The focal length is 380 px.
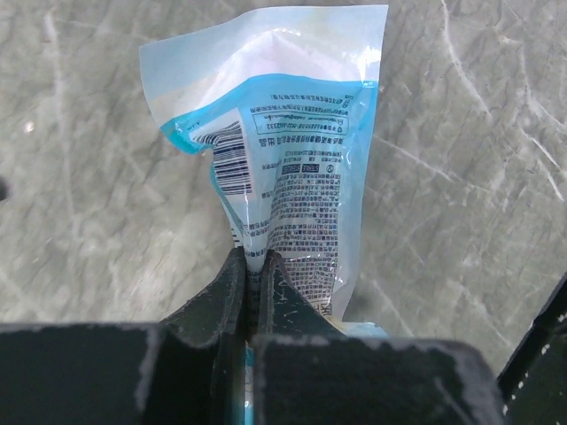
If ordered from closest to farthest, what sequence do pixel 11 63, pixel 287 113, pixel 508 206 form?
pixel 287 113
pixel 11 63
pixel 508 206

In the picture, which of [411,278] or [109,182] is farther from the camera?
[411,278]

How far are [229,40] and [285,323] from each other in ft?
0.324

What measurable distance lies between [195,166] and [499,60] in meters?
0.148

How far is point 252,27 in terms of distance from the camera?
132mm

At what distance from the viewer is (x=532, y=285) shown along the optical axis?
7.59 inches

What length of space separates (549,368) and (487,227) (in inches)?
3.29

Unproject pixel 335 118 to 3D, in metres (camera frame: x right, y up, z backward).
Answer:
(0.019, 0.035, -0.145)

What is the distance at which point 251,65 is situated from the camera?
5.11 inches

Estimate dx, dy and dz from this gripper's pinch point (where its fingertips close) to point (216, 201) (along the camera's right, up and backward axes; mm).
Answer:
(-21, 23, -21)

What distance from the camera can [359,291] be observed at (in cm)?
18.2

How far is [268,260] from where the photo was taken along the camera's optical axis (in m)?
0.128

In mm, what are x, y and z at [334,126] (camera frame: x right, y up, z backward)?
(19, 33, -146)

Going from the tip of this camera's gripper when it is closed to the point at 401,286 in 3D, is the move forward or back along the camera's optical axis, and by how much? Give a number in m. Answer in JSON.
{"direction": "forward", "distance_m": 0.035}

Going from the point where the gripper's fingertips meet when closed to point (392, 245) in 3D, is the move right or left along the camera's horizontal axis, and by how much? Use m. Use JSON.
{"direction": "right", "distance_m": 0.061}

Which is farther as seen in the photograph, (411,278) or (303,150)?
(411,278)

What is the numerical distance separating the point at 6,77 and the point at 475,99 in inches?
8.06

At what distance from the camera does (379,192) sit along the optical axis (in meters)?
0.178

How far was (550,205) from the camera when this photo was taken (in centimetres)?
18.9

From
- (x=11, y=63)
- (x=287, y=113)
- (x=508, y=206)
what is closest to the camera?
(x=287, y=113)

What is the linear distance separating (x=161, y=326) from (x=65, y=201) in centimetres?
15.1

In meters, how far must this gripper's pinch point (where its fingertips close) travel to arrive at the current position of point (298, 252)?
0.015

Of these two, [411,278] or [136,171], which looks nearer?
[136,171]

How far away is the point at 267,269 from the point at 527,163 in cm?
14.6

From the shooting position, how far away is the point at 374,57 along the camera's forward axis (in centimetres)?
14.4

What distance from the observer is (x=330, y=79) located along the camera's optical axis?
0.140 meters

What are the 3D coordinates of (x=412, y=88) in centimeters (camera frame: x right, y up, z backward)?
(5.9, 5.6, -17.5)
